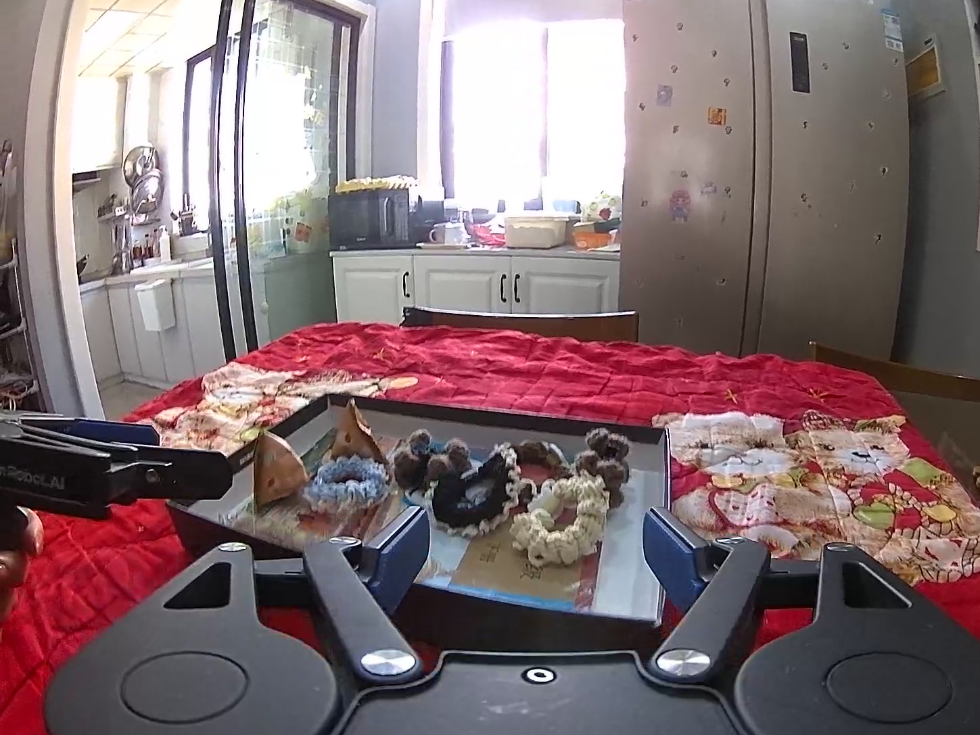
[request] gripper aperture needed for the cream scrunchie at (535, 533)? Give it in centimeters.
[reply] 6.0
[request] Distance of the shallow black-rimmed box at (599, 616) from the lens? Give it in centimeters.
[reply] 20.6
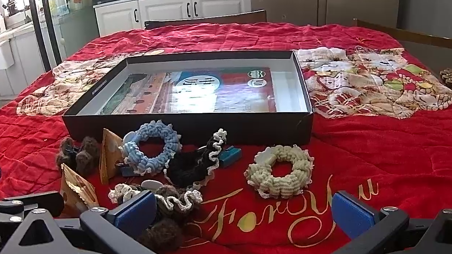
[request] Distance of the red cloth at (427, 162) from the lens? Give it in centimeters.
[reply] 26.2
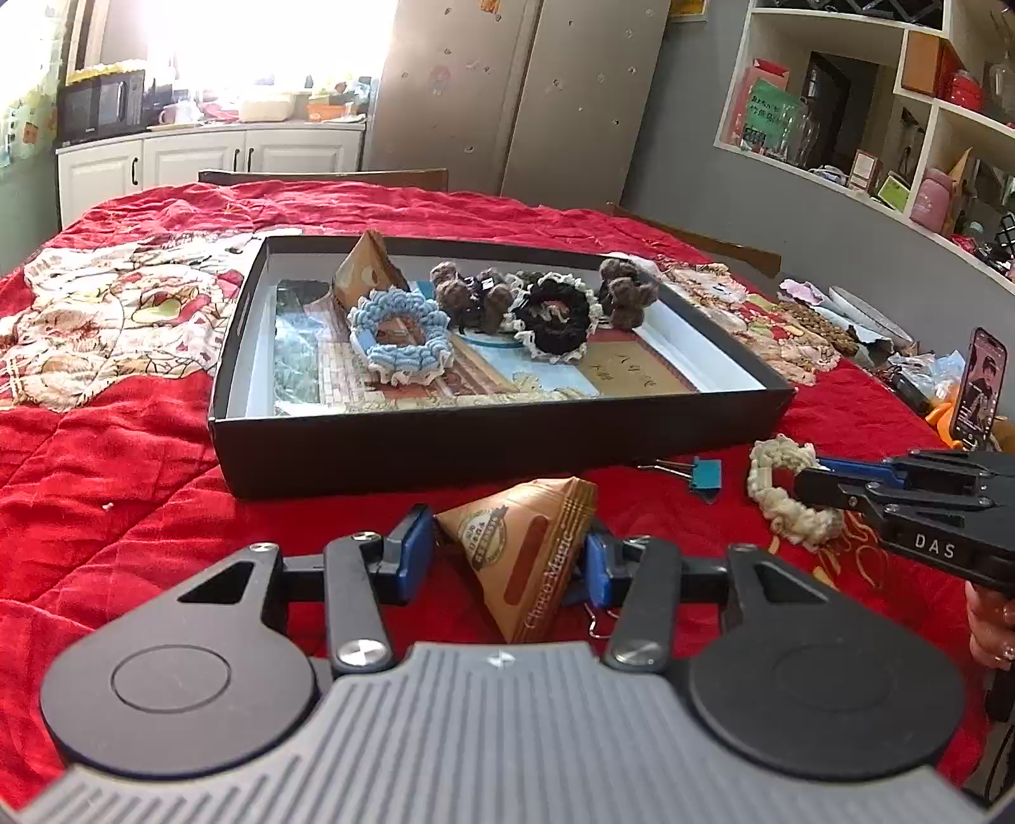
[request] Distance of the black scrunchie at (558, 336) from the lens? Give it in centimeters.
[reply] 29.1
